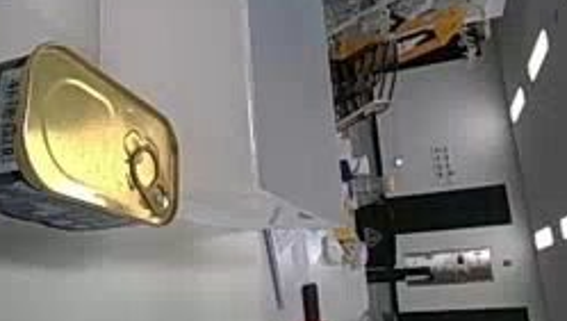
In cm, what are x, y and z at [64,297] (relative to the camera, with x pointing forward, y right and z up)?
(22.1, -10.2, -6.4)

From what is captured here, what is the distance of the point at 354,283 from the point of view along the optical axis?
1606 mm

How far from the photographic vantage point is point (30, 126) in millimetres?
153

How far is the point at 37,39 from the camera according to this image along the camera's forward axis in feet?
0.75

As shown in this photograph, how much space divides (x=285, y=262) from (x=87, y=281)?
2.252 ft

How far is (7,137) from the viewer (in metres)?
0.15

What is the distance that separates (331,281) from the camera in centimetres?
128.2

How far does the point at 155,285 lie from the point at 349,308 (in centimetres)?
126.8

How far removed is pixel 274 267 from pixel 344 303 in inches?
25.18

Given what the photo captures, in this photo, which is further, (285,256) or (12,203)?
(285,256)

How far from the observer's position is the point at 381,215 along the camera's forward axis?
5.968 feet

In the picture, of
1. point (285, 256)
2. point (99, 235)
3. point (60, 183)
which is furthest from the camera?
point (285, 256)

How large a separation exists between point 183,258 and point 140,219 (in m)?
0.14

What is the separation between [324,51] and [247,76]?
0.949ft

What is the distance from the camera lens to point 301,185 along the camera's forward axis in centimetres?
49.8

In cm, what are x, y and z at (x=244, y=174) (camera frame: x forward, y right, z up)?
(23.4, -1.9, -0.7)

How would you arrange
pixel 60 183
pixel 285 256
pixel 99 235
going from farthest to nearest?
pixel 285 256 > pixel 99 235 > pixel 60 183

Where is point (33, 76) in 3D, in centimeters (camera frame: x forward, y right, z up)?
(15.7, -8.3, 2.8)

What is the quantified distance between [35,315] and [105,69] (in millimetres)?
139

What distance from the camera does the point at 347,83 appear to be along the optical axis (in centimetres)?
425.3

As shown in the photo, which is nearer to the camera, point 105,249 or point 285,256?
point 105,249

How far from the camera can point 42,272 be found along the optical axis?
0.687 feet

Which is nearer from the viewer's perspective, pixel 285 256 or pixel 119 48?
pixel 119 48
